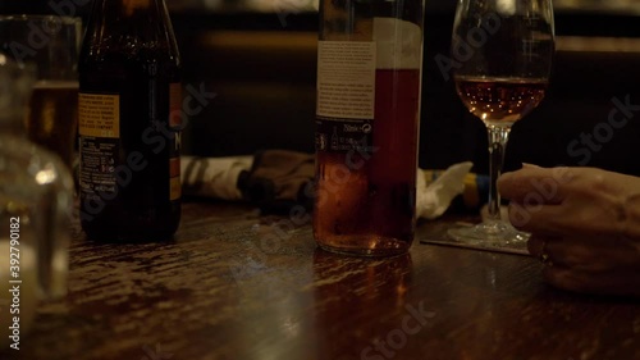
Does the wine glass stem fit in 20 mm of space side to side?
(A) No
(B) Yes
Answer: (B)
How far is the wine glass stem at x=496, y=167 away from the wine glass base at x=489, y=235?
(A) 54 mm
(B) 35 mm
(C) 82 mm
(D) 23 mm
Answer: (A)
How far off is the wine glass stem from whoever took this picture?
(A) 663 mm
(B) 1580 mm
(C) 1023 mm
(D) 2438 mm
Answer: (C)
How long is the wine glass base, measured along its longest visible side?
(A) 62 mm
(B) 15 mm
(C) 31 mm
(D) 125 mm
Answer: (A)
How long is the wine glass stem from one end to the other?
(A) 40 mm
(B) 71 mm
Answer: (B)
